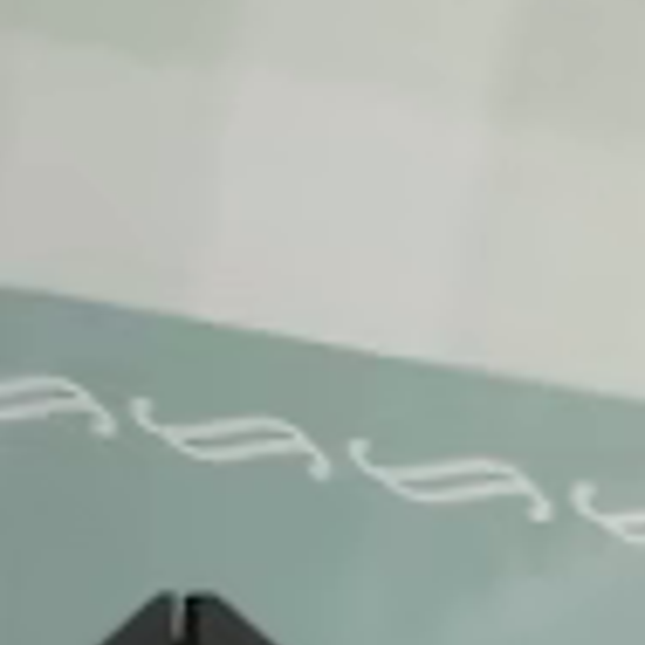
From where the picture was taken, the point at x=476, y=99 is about 25 cm away.
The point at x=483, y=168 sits 26 cm from the camera.
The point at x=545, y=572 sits 28 cm from the camera.
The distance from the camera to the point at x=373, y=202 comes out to 26 cm.
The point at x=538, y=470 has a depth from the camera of 28 cm.
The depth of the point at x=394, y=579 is 28 cm.
